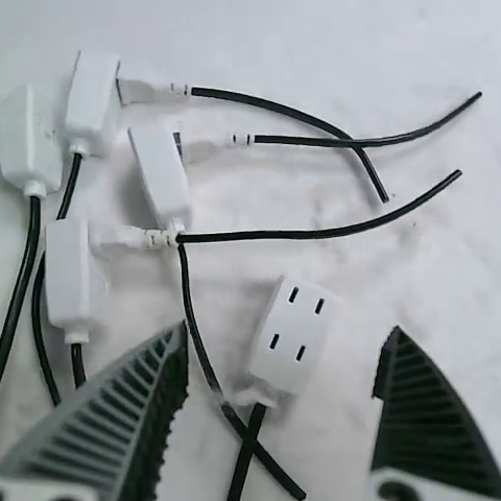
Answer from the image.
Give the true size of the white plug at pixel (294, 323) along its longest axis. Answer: 4.7 centimeters
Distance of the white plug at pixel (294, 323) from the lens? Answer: 19.9 centimeters
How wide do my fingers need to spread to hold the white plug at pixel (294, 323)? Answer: 2.7 centimeters
